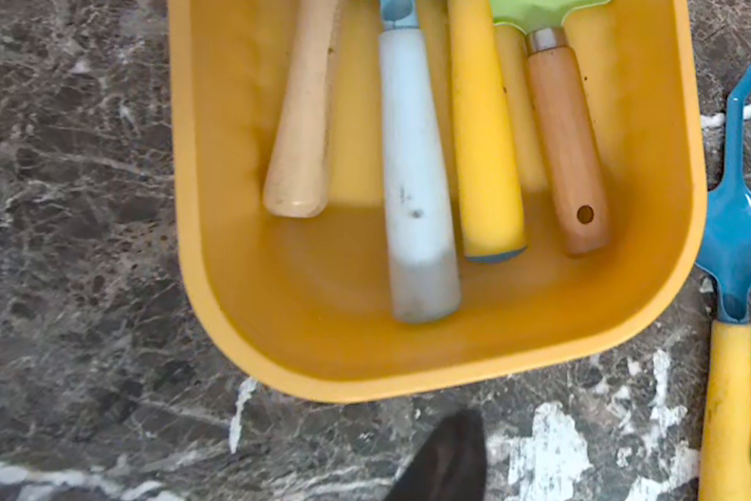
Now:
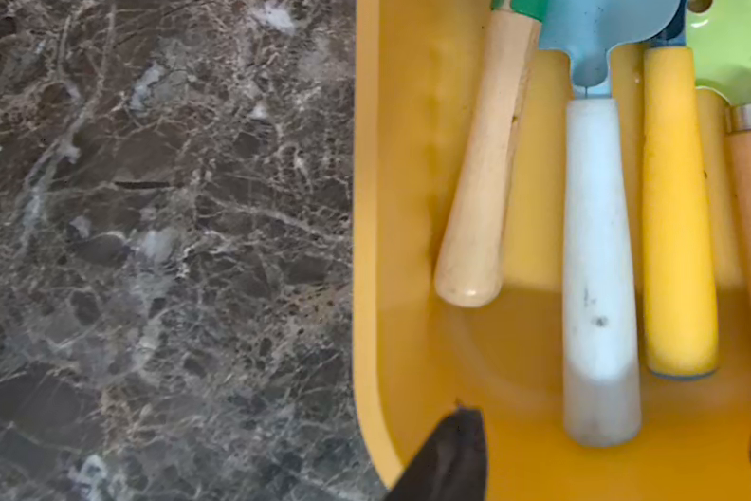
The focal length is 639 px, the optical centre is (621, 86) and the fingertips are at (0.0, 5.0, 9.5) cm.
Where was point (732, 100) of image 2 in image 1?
[526, 30]
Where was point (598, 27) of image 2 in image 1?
out of view
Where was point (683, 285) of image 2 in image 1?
[490, 179]
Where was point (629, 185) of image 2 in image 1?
[438, 101]
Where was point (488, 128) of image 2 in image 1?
[306, 60]
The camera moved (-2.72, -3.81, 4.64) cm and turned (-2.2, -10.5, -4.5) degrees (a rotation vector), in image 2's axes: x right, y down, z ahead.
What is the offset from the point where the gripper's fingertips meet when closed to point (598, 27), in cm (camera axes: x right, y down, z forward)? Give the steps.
Same point in image 1: out of view, so can't triangulate
Estimated depth ≈ 21.5 cm
Right of the camera ≈ -0.8 cm
Down from the camera ≈ -1.8 cm
From the fingertips = (right, down, depth) - fingertips = (-0.8, -1.8, 21.5) - (0.0, 5.0, 9.5) = (-0.8, -6.8, 12.0) cm
If I closed now, would that point be between the fingertips? no
